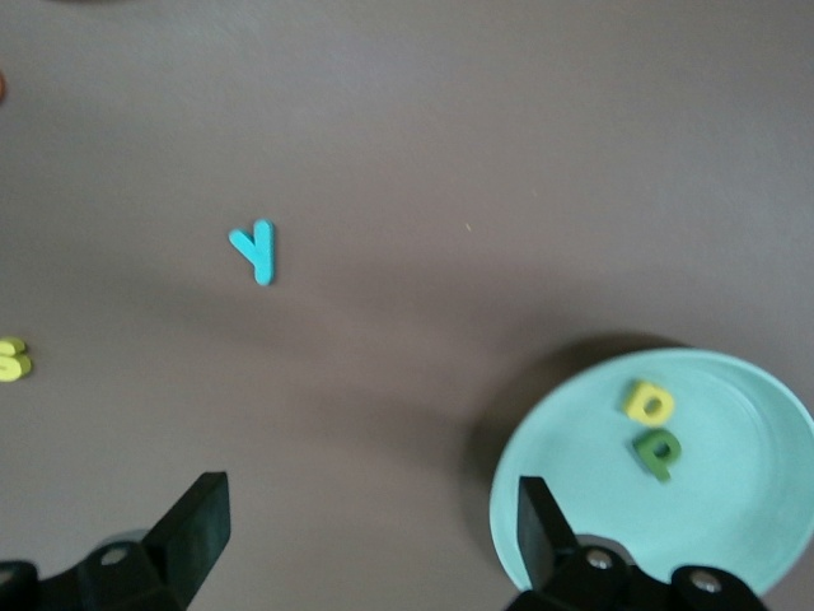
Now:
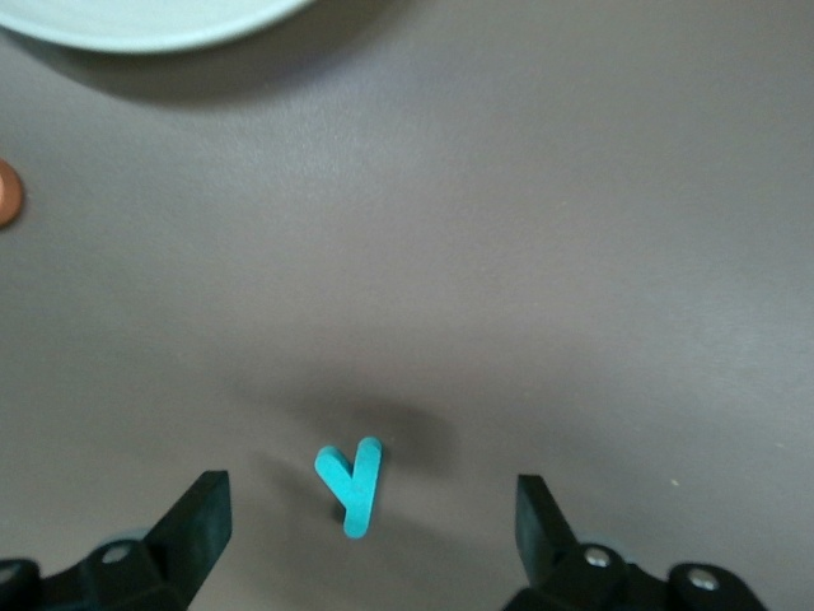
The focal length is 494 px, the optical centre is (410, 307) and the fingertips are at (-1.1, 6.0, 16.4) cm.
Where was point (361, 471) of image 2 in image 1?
[260, 240]
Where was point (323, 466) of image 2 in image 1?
[235, 239]
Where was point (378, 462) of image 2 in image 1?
[270, 234]
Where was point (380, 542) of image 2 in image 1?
[284, 289]
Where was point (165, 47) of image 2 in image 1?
out of view
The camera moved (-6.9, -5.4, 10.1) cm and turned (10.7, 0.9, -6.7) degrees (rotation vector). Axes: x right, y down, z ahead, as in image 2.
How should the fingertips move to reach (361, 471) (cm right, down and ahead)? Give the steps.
In image 1: (260, 240)
Lens distortion: small
Without the rotation = (260, 240) rotated by (-10.7, -0.9, 6.7) degrees = (257, 315)
Parallax in y = 315 - 471 = -156 px
Pixels from centre = 315 - 307 = 8 px
Depth = (focal length × move down - pixels from centre × move ahead) / parallax = (494 × (-5.4) - 8 × 10.1) / (-156) = (-2667.6 - 80.8) / (-156) = -2748.4 / (-156) = 17.6 cm
Right of the camera = (x - centre x) × depth / focal length = (361 - 410) × 17.6 / 494 = -1.7 cm
Down from the camera = (y - centre y) × depth / focal length = (471 - 307) × 17.6 / 494 = 5.8 cm
Offset = (right, down, depth) - fingertips = (-1.7, 5.8, 17.6) - (-1.1, 6.0, 16.4) = (-0.6, -0.2, 1.2) cm
If I closed now, would that point be between the fingertips? maybe
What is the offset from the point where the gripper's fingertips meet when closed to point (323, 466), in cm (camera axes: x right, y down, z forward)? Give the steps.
In image 1: (235, 239)
Lens distortion: small
Without the rotation = (235, 239) rotated by (-10.7, -0.9, 6.7) degrees = (232, 311)
Parallax in y = 311 - 466 = -155 px
Pixels from centre = 311 - 307 = 4 px
Depth = (focal length × move down - pixels from centre × move ahead) / parallax = (494 × (-5.4) - 4 × 10.1) / (-155) = (-2667.6 - 40.4) / (-155) = -2708 / (-155) = 17.5 cm
Right of the camera = (x - centre x) × depth / focal length = (323 - 410) × 17.5 / 494 = -3.1 cm
Down from the camera = (y - centre y) × depth / focal length = (466 - 307) × 17.5 / 494 = 5.6 cm
Offset = (right, down, depth) - fingertips = (-3.1, 5.6, 17.5) - (-1.1, 6.0, 16.4) = (-2.0, -0.4, 1.1) cm
If I closed now, would that point be between the fingertips? maybe
